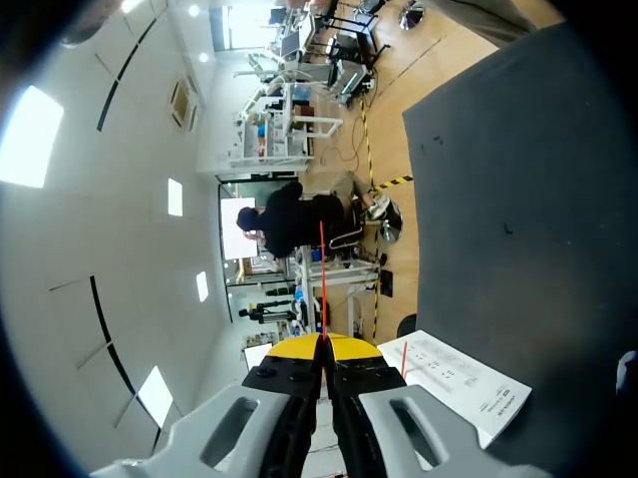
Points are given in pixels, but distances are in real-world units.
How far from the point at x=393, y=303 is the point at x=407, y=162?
121 cm
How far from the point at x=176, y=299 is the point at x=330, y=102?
401 cm
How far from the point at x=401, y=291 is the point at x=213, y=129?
473 cm
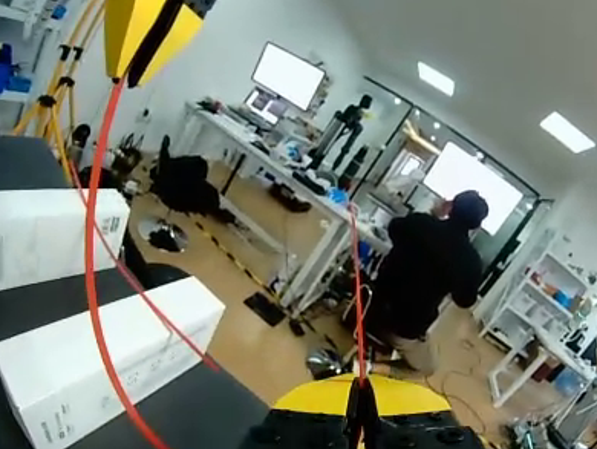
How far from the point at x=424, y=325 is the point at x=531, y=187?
498 cm
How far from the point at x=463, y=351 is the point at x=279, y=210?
253 cm
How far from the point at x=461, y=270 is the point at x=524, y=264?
338 cm
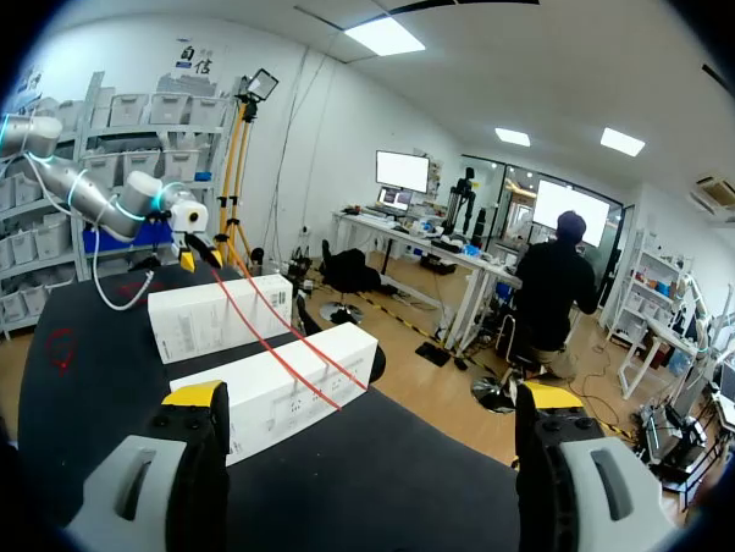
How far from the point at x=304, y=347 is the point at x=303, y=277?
240 cm
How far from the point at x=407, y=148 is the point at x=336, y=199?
170 cm
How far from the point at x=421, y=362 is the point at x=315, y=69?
317 cm
